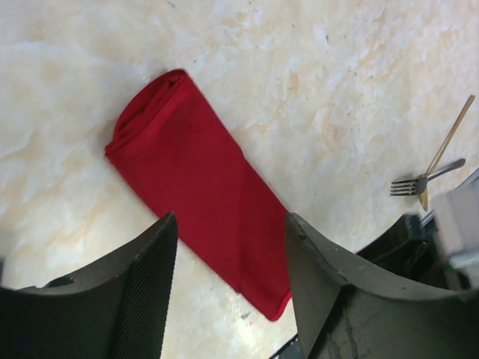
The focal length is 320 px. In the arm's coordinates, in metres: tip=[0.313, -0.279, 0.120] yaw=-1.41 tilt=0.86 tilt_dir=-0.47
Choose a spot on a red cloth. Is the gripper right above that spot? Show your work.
Red cloth: pixel (174, 153)
Going straight down, the gripper lands at: (151, 181)
Offset right in the picture ≈ 0.018 m
Offset up in the picture ≈ 0.018 m
Picture right, in the arm's axes = (cos(yaw), sin(yaw)) = (cos(-1.41), sin(-1.41)) = (0.160, -0.987)
Picture up, in the arm's axes = (-sin(yaw), cos(yaw)) = (0.987, 0.160)
Move = offset right * picture right + offset up * picture up = 0.018 * (0.160, -0.987) + 0.018 * (0.987, 0.160) = (0.021, -0.015) m
New position = tip + move = (0.313, -0.279) + (0.021, -0.015) = (0.334, -0.294) m
Distance to move = sqrt(0.021^2 + (-0.015)^2) = 0.026 m
Lined up (within 0.02 m)? 0.026 >= 0.02, so no
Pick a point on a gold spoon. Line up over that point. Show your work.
Gold spoon: pixel (423, 196)
Going straight down, the gripper lands at: (151, 181)
Offset right in the picture ≈ 0.389 m
Offset up in the picture ≈ -0.068 m
Picture right, in the arm's axes = (cos(yaw), sin(yaw)) = (cos(-1.41), sin(-1.41)) = (0.160, -0.987)
Picture up, in the arm's axes = (-sin(yaw), cos(yaw)) = (0.987, 0.160)
Move = offset right * picture right + offset up * picture up = 0.389 * (0.160, -0.987) + (-0.068) * (0.987, 0.160) = (-0.005, -0.395) m
New position = tip + move = (0.313, -0.279) + (-0.005, -0.395) = (0.308, -0.674) m
Distance to move = sqrt((-0.005)^2 + (-0.395)^2) = 0.395 m
Lined up to begin with (within 0.02 m)? 0.395 >= 0.02, so no
